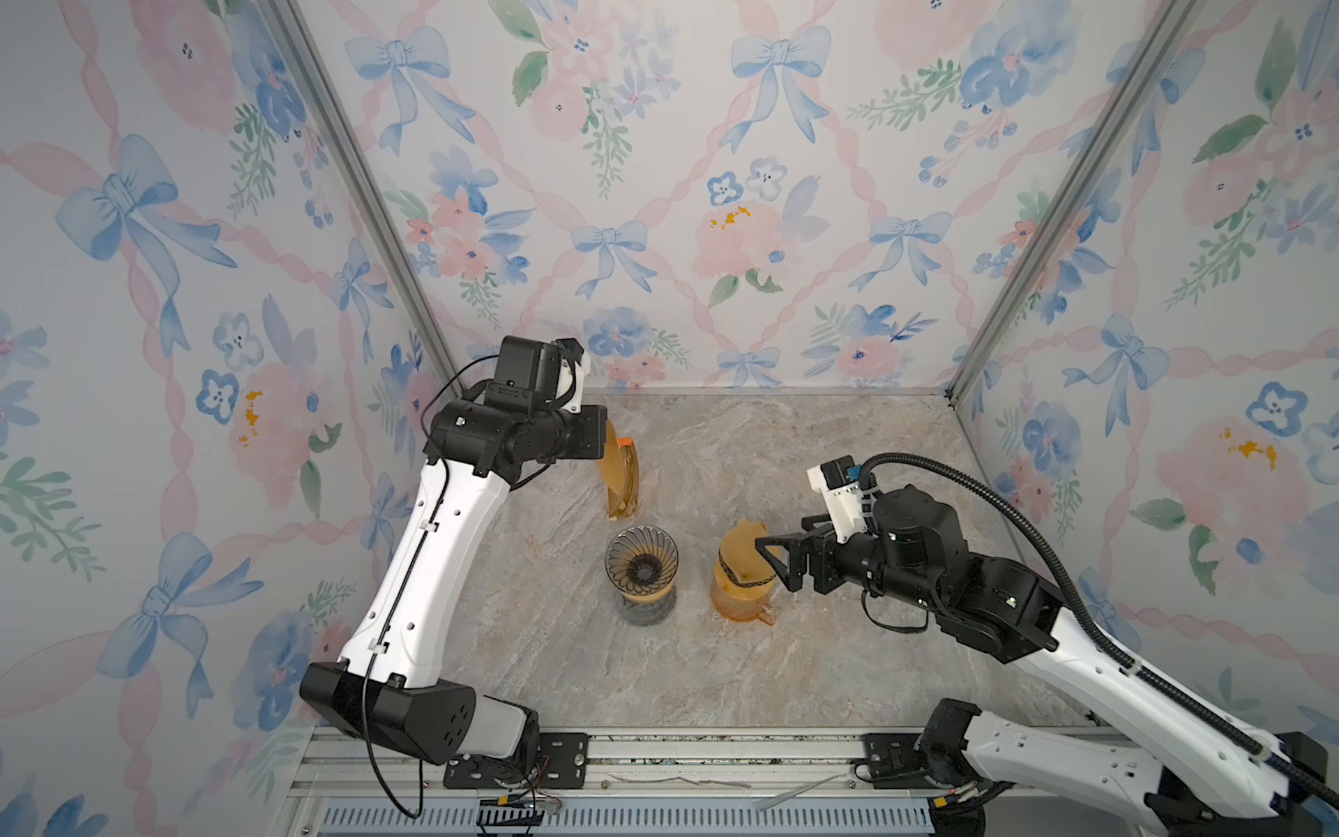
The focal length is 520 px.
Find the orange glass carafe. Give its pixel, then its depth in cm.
(745, 609), 90.6 cm
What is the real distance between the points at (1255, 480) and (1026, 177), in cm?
59.1
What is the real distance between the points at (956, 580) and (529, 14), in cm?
91.3
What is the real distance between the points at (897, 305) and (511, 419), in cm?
94.0
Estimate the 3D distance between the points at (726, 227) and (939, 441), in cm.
66.1
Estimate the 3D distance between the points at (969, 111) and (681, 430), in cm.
75.9
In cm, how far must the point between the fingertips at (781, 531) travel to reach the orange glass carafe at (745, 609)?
28.6
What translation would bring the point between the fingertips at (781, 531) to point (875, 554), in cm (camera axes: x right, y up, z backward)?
7.5, -0.5, 12.5
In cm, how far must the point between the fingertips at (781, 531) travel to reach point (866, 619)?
15.0
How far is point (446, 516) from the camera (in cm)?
43.8
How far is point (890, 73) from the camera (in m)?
0.802
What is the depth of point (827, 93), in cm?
81.7
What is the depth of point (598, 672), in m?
0.836
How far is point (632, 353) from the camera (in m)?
1.202
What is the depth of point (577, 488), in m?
1.072
